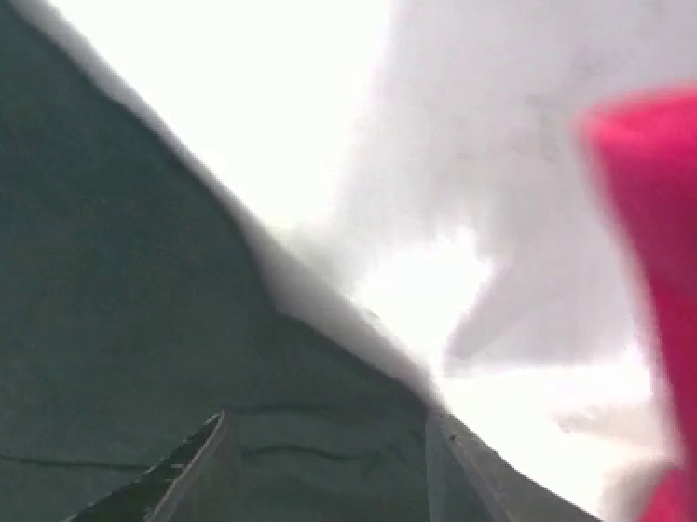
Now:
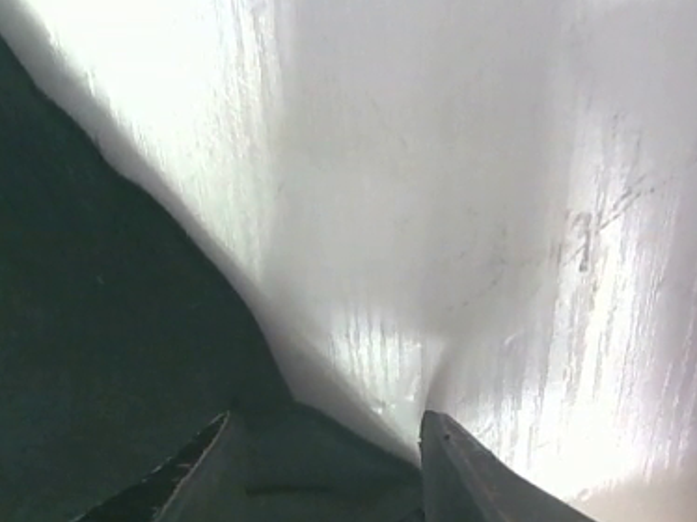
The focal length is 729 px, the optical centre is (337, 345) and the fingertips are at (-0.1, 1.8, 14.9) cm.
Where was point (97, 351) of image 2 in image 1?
[114, 273]
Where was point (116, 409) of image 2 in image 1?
[137, 329]
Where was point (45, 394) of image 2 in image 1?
[78, 316]
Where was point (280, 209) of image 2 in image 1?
[261, 124]
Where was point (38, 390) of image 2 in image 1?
[71, 313]
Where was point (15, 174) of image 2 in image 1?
[23, 106]
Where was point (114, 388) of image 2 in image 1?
[133, 309]
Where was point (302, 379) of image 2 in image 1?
[292, 294]
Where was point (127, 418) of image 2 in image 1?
[147, 338]
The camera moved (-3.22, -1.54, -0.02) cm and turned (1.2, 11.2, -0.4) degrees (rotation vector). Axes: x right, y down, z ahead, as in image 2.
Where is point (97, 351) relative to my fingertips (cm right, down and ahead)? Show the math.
Same point in image 1: (114, 273)
Lens distortion: small
With the camera's turn undone = (114, 273) rotated by (-1.2, -11.2, 0.4) degrees = (-53, 281)
Shift in x = -53 - 97 = -150 px
Pixels from centre = -53 - 337 = -390 px
Depth = (focal length * move right - pixels from centre * move ahead) / shift = (729 * (-3.22) - (-390) * (-0.02)) / (-150) = (-2347.38 - 7.8) / (-150) = -2355.18 / (-150) = 15.7 cm
Right of the camera = (x - centre x) * depth / focal length = (97 - 337) * 15.7 / 729 = -5.2 cm
Down from the camera = (y - centre y) * depth / focal length = (351 - 345) * 15.7 / 729 = 0.1 cm
From the fingertips = (right, down, depth) - fingertips = (-5.2, 0.1, 15.7) - (-0.1, 1.8, 14.9) = (-5.1, -1.7, 0.8) cm
Would the fingertips close on that exact spot? no
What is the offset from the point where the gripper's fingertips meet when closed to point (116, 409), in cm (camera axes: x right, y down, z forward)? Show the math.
Same point in image 1: (137, 329)
Lens distortion: small
With the camera's turn undone = (137, 329) rotated by (-1.2, -11.2, 0.4) degrees = (-27, 342)
Shift in x = -27 - 116 = -143 px
Pixels from centre = -27 - 337 = -364 px
Depth = (focal length * move right - pixels from centre * move ahead) / shift = (729 * (-3.22) - (-364) * (-0.02)) / (-143) = (-2347.38 - 7.28) / (-143) = -2354.66 / (-143) = 16.5 cm
Right of the camera = (x - centre x) * depth / focal length = (116 - 337) * 16.5 / 729 = -5.0 cm
Down from the camera = (y - centre y) * depth / focal length = (409 - 345) * 16.5 / 729 = 1.4 cm
From the fingertips = (right, down, depth) - fingertips = (-5.0, 1.4, 16.5) - (-0.1, 1.8, 14.9) = (-4.9, -0.4, 1.6) cm
Would the fingertips close on that exact spot? maybe
